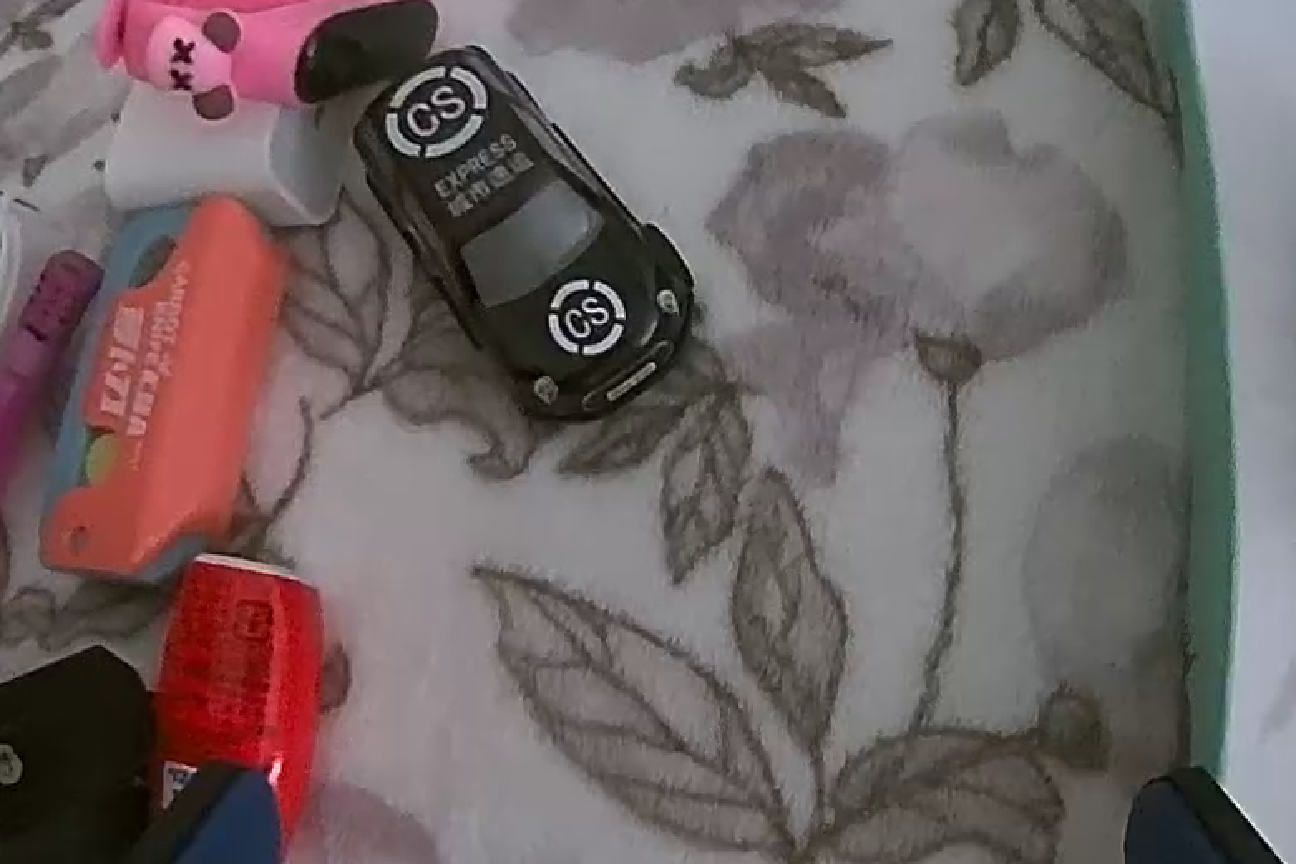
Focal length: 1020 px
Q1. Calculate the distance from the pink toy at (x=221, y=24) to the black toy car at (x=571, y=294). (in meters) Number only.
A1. 0.074

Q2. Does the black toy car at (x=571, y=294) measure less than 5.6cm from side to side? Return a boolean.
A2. true

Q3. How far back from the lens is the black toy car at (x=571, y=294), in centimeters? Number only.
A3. 15.0

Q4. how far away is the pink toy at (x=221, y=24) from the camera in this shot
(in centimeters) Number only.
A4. 14.1

